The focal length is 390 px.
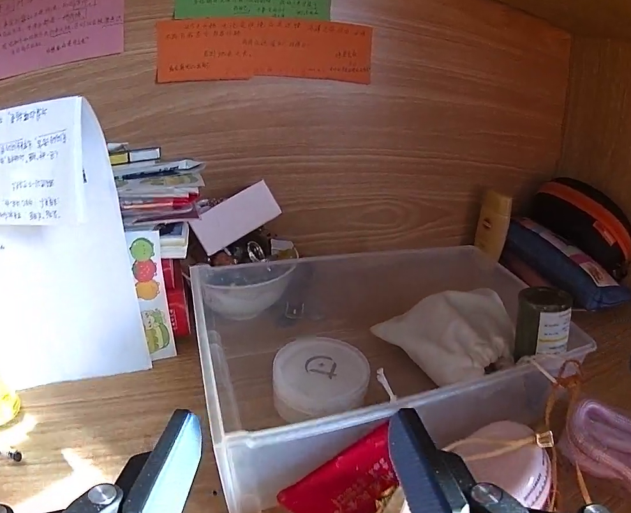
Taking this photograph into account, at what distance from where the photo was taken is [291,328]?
0.34 meters

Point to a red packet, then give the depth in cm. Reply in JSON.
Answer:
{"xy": [341, 483], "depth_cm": 16.2}

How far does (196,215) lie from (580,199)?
43.5 cm

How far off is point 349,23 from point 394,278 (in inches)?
10.06

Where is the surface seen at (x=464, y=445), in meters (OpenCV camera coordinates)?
(0.081, 0.097, 0.180)

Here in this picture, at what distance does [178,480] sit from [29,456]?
0.685 ft

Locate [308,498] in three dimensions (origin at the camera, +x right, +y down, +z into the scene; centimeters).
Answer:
(-0.2, 11.4, 16.0)

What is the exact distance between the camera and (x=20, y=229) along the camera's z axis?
0.21m

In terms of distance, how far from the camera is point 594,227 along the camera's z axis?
0.38 metres

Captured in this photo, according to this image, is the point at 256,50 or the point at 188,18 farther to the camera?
the point at 256,50

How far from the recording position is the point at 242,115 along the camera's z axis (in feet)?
1.16

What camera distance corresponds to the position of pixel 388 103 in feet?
1.30

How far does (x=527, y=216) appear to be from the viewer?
1.599 ft

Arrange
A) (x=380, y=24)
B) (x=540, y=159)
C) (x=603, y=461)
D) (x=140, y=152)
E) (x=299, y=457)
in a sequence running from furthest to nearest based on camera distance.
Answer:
(x=540, y=159)
(x=380, y=24)
(x=140, y=152)
(x=603, y=461)
(x=299, y=457)

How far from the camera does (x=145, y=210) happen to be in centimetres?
24.8

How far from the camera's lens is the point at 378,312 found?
0.35 m

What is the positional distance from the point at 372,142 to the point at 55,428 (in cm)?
39.7

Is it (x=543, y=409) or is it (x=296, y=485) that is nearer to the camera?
(x=296, y=485)
